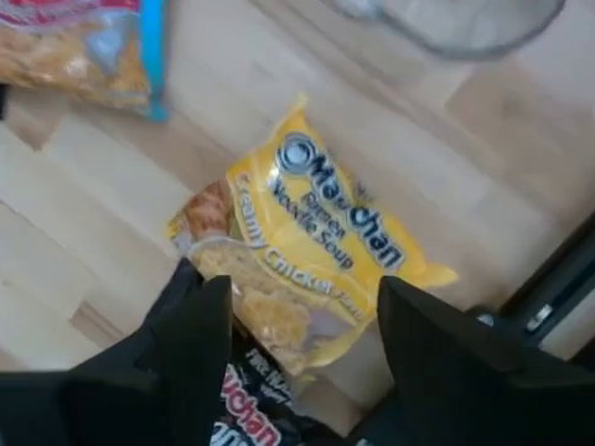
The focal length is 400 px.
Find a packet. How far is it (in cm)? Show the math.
Position in the image: (285, 227)
Edges: (234, 166), (369, 321)
Size in pixels = √((369 - 234)² + (321 - 166)²) = 206 px
Real size ≈ 10.8 cm
Distance from the camera = focal length × real size / size in pixels = 400 × 10.8 / 206 = 21.0 cm
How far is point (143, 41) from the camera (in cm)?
21.3
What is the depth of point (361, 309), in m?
0.207
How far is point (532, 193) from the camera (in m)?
0.223
